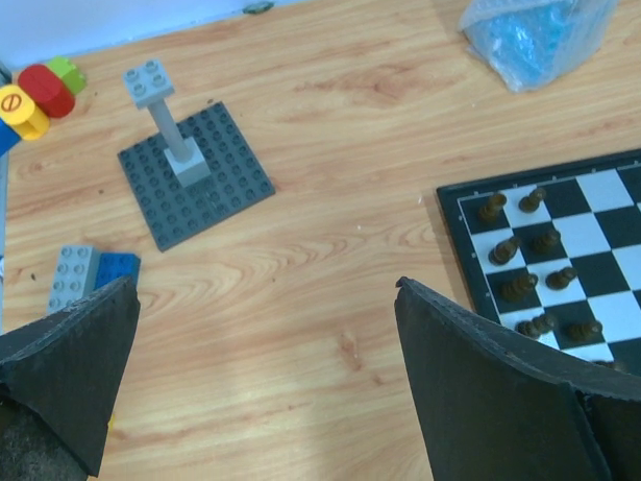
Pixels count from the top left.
Hey, is the board at (622, 205) within 300 mm of your fingertips right now? Return a boolean. -> false
Along the approach direction, how far is the dark grey studded baseplate past the fingertips (mm)? -> 222 mm
is the dark grey studded baseplate left of the jaws
Return a boolean. -> true
